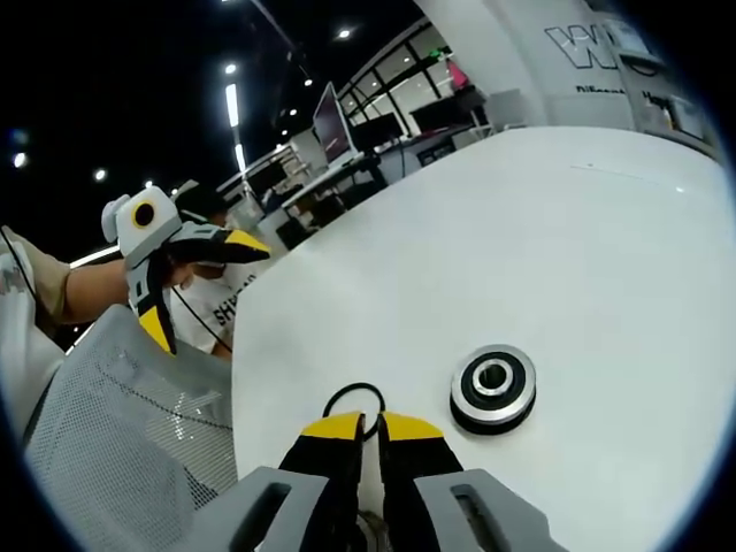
Query: Which is closer to where the photo was taken from, the surface at (418, 362) or the surface at (453, 140)?
Result: The surface at (418, 362).
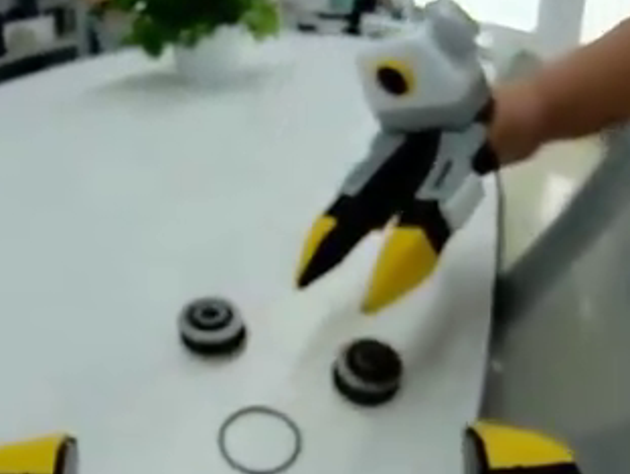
Query: Which is closer to where the photo was taken from, the surface at (570, 379) or the surface at (112, 118)?
Result: The surface at (570, 379).
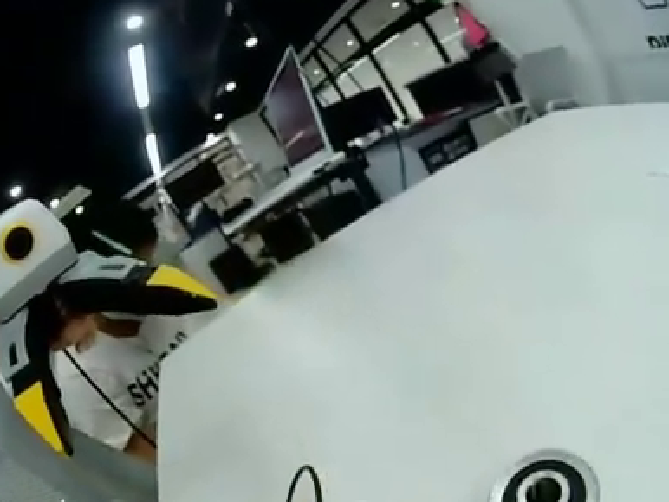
Query: Which is closer to where the photo was taken from, the surface at (305, 296) or the surface at (373, 61)?
Result: The surface at (305, 296).
